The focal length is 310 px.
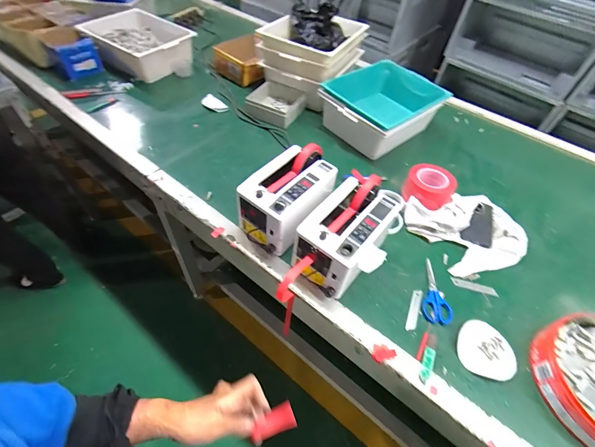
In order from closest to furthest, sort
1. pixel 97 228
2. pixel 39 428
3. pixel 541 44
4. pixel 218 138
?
pixel 39 428 < pixel 218 138 < pixel 541 44 < pixel 97 228

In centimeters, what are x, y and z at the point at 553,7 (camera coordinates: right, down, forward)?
(96.4, -81.3, 115.5)

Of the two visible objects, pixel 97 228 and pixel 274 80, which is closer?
pixel 274 80

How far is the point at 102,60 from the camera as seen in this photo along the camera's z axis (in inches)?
42.18

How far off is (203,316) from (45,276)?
699 millimetres

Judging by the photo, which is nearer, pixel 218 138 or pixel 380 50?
pixel 218 138

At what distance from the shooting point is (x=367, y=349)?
0.601m

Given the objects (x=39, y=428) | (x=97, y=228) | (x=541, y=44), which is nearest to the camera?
(x=39, y=428)

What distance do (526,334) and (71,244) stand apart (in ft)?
5.995

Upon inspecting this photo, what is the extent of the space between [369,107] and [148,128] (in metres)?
0.756

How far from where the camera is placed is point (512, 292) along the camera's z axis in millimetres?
696

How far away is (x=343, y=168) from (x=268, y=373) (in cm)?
95.1

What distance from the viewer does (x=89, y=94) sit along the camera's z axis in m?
1.010

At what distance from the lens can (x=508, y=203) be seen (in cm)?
90.7

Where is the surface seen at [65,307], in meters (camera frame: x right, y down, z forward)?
(-1.046, 0.377, 1.379)

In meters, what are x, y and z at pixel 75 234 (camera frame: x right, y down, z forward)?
(-1.097, 0.057, 1.511)

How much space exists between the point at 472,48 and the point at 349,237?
135.3 cm

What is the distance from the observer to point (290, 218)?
0.649 m

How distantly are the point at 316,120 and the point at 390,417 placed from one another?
1058 millimetres

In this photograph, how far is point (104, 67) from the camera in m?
1.085

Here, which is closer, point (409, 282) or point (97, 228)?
point (409, 282)

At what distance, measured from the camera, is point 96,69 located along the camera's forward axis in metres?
1.078

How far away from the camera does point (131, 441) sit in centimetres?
35.9
